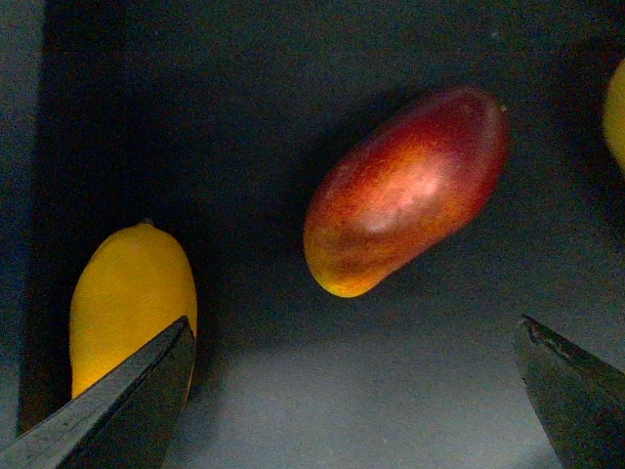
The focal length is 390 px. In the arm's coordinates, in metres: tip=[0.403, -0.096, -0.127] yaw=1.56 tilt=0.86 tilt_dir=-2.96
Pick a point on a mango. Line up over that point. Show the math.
Mango: pixel (405, 191)
Where the gripper would land: (371, 346)
Offset right in the image ≈ 0.020 m
Offset up in the image ≈ 0.059 m
Image right, in the arm's axes = (cos(yaw), sin(yaw)) = (cos(1.56), sin(1.56)) = (0.011, 1.000)
Image up, in the arm's axes = (-sin(yaw), cos(yaw)) = (-1.000, 0.011)
Move = offset right × image right + offset up × image up = 0.020 × (0.011, 1.000) + 0.059 × (-1.000, 0.011) = (-0.059, 0.021) m
New position = tip + move = (0.403, -0.096) + (-0.059, 0.021) = (0.344, -0.075) m
Distance to move = √((-0.059)² + 0.021²) = 0.063 m
Lined up before moving (within 0.02 m)? 0.063 ≥ 0.02, so no
